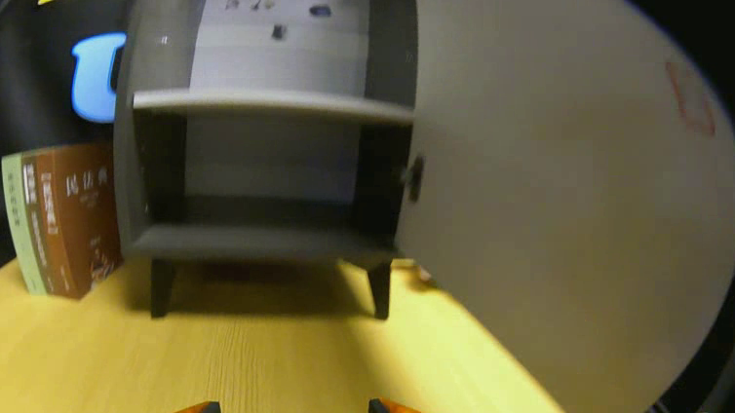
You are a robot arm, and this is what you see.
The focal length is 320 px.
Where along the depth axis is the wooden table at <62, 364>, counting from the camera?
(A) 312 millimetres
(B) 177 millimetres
(B) 177 millimetres
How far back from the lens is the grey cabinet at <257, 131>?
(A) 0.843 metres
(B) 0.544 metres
(B) 0.544 metres
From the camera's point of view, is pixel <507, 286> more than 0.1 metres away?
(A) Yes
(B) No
(A) Yes
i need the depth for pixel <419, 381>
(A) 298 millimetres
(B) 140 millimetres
(A) 298 millimetres
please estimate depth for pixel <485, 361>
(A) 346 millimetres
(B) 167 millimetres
(A) 346 millimetres
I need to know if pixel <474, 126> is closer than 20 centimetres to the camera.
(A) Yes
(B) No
(B) No
